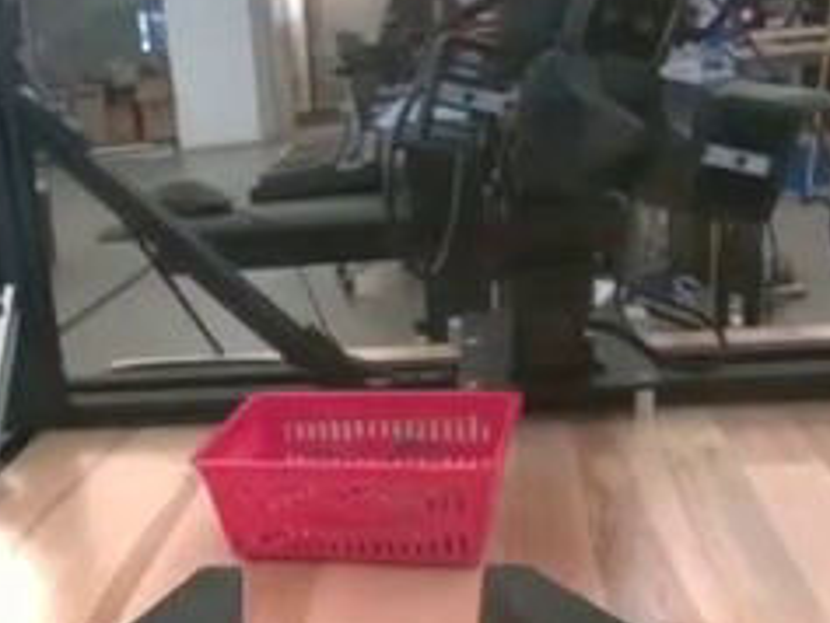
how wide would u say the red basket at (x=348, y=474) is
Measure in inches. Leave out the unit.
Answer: 6
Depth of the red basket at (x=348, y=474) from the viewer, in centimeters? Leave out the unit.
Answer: 54
